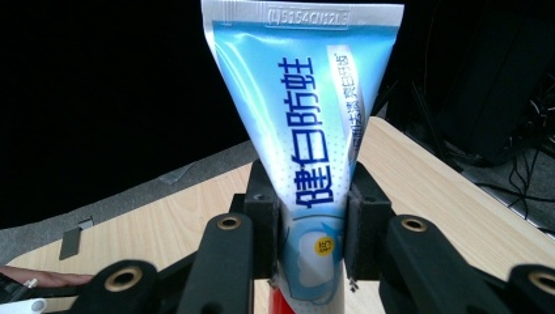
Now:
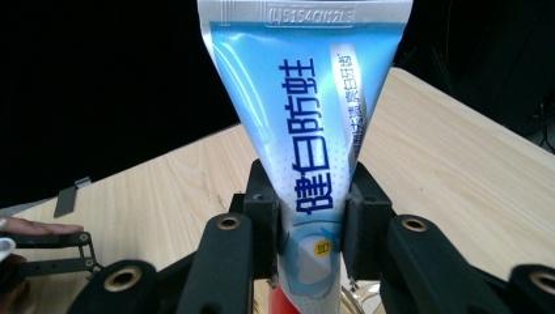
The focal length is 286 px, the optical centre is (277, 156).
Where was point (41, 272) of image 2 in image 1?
out of view
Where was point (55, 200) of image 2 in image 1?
[60, 242]
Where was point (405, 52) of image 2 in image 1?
[387, 85]
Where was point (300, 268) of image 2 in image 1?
moved
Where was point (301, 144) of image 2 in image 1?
moved
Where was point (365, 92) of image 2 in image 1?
moved
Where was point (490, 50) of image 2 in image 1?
[463, 87]
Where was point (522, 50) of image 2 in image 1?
[491, 89]
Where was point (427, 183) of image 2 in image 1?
hidden
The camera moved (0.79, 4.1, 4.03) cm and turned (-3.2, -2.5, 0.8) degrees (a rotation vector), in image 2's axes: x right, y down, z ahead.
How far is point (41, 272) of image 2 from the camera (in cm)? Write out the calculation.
Same point in image 1: out of view, so can't triangulate
Depth by eye ≈ 22.0 cm
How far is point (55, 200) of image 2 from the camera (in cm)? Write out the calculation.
Same point in image 1: (60, 242)
Lens distortion: small
Without the rotation = (60, 242) rotated by (3.2, 2.5, -0.8) degrees = (83, 225)
Disparity in x = 83 − 55 = 28 px
Pixels from centre = 83 − 277 = -194 px
Depth = (focal length × move right − pixels from centre × move ahead) / disparity = (286 × 0.79 − (-194) × 4.03) / 28 = (225.94 − (-781.82)) / 28 = 1007.76 / 28 = 36.0 cm
